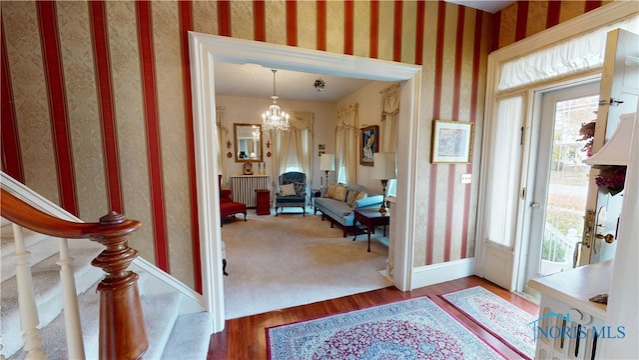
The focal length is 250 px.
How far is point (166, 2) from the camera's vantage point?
5.61 feet

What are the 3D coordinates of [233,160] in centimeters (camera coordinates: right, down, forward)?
(-223, -50, 636)

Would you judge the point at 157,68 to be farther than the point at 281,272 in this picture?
No

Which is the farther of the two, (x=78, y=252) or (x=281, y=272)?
(x=281, y=272)

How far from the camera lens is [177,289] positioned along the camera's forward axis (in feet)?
6.22

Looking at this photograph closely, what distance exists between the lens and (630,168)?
2.55ft

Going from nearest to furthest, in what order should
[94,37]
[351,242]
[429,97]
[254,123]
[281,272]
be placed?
[94,37], [429,97], [281,272], [351,242], [254,123]

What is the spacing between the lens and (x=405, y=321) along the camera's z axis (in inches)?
83.2

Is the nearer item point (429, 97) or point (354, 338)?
point (354, 338)

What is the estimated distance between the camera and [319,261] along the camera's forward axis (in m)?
3.32

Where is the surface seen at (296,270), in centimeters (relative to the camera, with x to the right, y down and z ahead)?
(-29, 112, 306)

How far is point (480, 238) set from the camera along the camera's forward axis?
2.83 m

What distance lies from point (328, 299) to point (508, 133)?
2.52 metres

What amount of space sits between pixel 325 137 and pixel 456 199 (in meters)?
4.64

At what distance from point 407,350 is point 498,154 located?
216 centimetres

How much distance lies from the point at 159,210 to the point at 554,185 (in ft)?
11.4

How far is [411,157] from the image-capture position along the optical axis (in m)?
2.45

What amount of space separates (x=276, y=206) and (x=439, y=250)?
13.3ft

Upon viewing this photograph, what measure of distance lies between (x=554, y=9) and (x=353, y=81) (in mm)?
3135

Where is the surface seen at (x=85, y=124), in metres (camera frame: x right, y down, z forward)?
(-1.57, -0.37, 1.65)

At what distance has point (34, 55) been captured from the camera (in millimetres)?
1545

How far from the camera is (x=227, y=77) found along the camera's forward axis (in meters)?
4.64

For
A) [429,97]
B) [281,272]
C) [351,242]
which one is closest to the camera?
[429,97]
